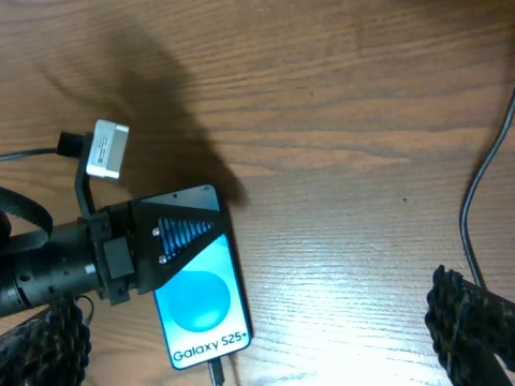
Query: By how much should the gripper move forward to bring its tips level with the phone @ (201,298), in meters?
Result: 0.18
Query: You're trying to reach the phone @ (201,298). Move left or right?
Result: left
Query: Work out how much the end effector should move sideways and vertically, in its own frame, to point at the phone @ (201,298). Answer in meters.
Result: 0.04 to the left, 0.15 down
